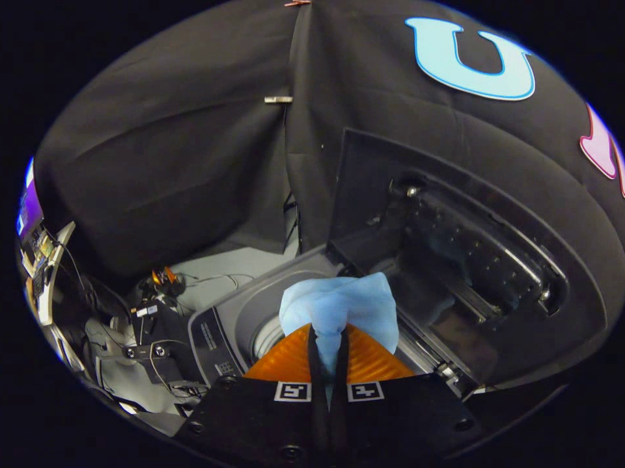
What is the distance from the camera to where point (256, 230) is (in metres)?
0.969

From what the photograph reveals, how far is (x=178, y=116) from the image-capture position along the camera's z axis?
1.687 feet

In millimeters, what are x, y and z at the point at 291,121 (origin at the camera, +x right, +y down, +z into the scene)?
(-93, -507, 724)

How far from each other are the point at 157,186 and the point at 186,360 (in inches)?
27.15

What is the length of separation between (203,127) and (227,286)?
2.339 feet

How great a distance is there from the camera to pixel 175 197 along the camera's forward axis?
0.722m

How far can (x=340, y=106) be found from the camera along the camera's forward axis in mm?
601

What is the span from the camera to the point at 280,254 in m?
0.913

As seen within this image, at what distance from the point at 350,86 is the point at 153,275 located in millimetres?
1165

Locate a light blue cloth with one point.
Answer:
(338, 305)

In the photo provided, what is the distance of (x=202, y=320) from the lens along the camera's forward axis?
0.220m

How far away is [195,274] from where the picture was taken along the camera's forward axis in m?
0.871

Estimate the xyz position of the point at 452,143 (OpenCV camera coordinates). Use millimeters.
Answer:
(315, -247, 374)

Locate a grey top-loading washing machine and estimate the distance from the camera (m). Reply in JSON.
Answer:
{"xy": [247, 305], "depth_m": 0.241}

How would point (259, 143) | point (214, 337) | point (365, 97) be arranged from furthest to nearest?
point (259, 143), point (365, 97), point (214, 337)

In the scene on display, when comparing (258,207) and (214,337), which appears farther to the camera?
(258,207)

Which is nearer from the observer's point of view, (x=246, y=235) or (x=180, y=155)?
(x=180, y=155)

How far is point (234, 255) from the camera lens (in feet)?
3.052

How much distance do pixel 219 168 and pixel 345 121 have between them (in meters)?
0.509
